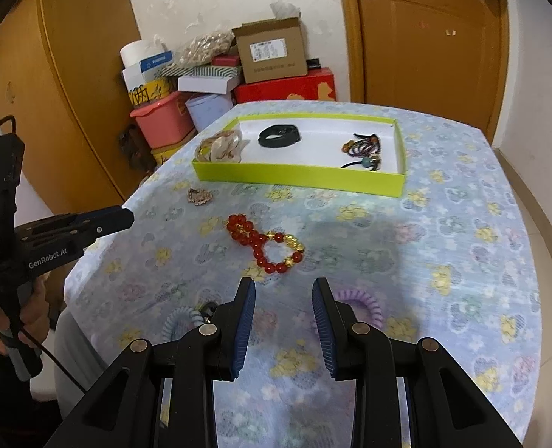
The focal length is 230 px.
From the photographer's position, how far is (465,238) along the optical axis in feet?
0.595

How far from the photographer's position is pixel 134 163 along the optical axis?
2.745 feet

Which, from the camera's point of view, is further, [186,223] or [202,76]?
[202,76]

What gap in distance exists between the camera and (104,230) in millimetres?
158

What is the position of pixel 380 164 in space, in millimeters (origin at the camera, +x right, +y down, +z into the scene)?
(125, -72, 255)

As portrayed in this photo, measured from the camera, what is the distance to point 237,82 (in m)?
0.777

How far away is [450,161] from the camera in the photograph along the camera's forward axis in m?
0.263

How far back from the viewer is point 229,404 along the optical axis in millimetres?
131

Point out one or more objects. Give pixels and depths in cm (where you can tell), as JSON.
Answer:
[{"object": "purple coil hair tie", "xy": [363, 300]}, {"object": "pale blue coil tie", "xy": [177, 320]}, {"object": "lime-green tray", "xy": [299, 175], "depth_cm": 26.3}]

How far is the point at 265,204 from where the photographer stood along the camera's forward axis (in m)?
0.266

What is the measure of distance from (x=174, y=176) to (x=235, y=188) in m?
0.134

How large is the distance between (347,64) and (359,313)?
1.037m

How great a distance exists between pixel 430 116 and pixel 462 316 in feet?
1.346

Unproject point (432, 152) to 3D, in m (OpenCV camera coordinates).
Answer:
(0.236, -0.110, 0.283)

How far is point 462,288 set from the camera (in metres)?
0.151

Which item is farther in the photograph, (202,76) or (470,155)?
(202,76)

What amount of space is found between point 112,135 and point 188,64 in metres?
0.402

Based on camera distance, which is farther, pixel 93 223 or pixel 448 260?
pixel 448 260
